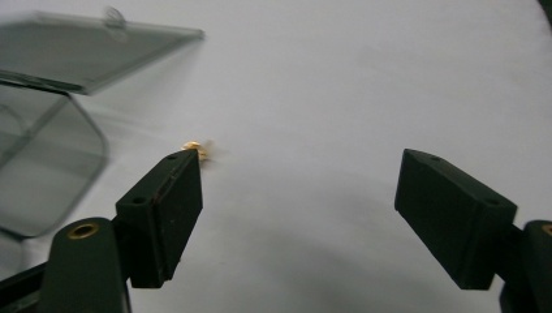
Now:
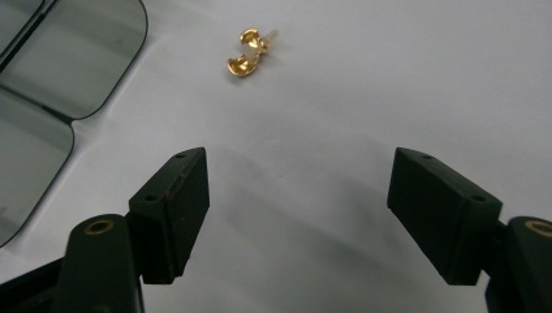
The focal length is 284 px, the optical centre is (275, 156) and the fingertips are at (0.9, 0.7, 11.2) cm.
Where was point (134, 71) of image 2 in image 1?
[94, 189]
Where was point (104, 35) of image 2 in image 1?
[68, 162]
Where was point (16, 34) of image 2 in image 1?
out of view
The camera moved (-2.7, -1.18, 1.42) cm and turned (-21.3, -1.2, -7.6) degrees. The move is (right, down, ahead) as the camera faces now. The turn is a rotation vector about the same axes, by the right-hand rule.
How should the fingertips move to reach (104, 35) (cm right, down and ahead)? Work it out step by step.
Same point in image 1: (68, 162)
Lens distortion: small
Without the rotation = (68, 162) rotated by (21.3, 1.2, 7.6) degrees = (69, 23)
Disparity in x = 69 - 104 = -35 px
Pixels from centre = 69 - 275 = -206 px
Depth = (focal length * move right - pixels from centre * move ahead) / disparity = (284 * (-2.7) - (-206) * 1.42) / (-35) = (-766.8 - (-292.52)) / (-35) = -474.28 / (-35) = 13.6 cm
Right of the camera = (x - centre x) * depth / focal length = (104 - 275) * 13.6 / 284 = -8.2 cm
Down from the camera = (y - centre y) * depth / focal length = (35 - 156) * 13.6 / 284 = -5.8 cm
Offset = (right, down, depth) - fingertips = (-8.2, -5.8, 13.6) - (0.9, 0.7, 11.2) = (-9.1, -6.5, 2.4) cm
Would closing now pinch that exact spot? no
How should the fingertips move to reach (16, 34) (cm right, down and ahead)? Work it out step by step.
Same point in image 1: out of view, so can't triangulate
Depth by eye ~ 13.8 cm
Right of the camera = (x - centre x) * depth / focal length = (16 - 275) * 13.8 / 284 = -12.6 cm
Down from the camera = (y - centre y) * depth / focal length = (34 - 156) * 13.8 / 284 = -5.9 cm
Offset = (right, down, depth) - fingertips = (-12.6, -5.9, 13.8) - (0.9, 0.7, 11.2) = (-13.5, -6.6, 2.6) cm
Would closing now pinch that exact spot? no
